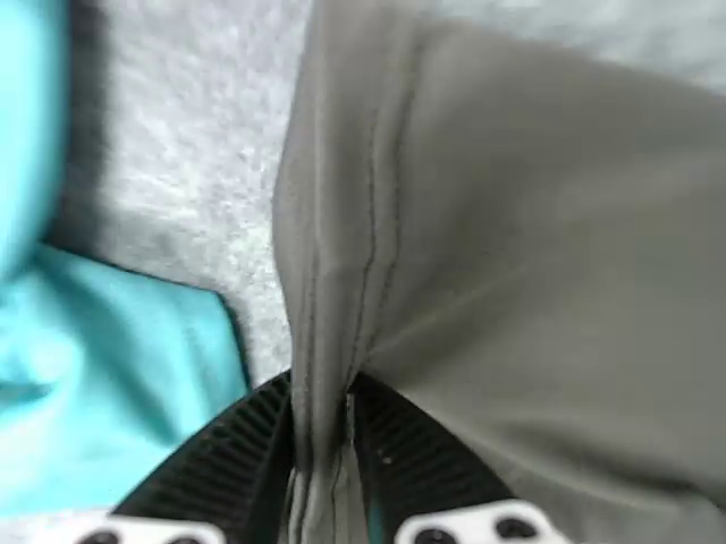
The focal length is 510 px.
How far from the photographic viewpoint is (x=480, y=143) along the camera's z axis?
0.11 metres

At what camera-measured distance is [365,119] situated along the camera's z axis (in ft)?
0.34

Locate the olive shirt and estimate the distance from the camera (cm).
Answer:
[511, 285], 12.1 cm

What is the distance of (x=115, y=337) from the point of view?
119mm

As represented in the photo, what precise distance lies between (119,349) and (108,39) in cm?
6.6

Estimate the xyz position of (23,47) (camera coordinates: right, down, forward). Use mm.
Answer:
(-55, -37, 87)

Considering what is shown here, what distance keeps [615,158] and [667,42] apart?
0.075 ft

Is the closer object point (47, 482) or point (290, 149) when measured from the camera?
point (290, 149)

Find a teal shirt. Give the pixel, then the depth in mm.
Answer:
[92, 375], 113 mm

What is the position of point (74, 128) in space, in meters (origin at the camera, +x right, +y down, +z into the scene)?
(-0.058, -0.029, 0.110)

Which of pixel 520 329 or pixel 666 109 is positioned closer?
pixel 666 109

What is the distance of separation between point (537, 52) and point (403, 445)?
0.08 metres

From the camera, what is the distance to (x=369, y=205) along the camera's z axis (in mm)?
111

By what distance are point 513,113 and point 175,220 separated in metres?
0.08

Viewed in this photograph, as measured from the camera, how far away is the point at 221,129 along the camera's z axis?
11.0cm

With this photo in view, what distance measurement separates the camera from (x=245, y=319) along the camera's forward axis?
0.14m

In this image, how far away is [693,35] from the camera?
0.10 m

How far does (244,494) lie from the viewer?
0.266 ft
